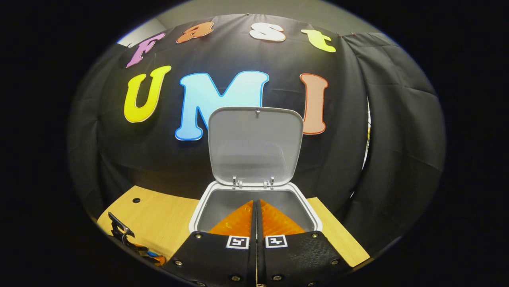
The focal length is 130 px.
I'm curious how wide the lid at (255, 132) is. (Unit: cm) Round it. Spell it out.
Eighteen centimetres.
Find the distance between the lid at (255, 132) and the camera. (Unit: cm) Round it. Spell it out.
Twenty-three centimetres.
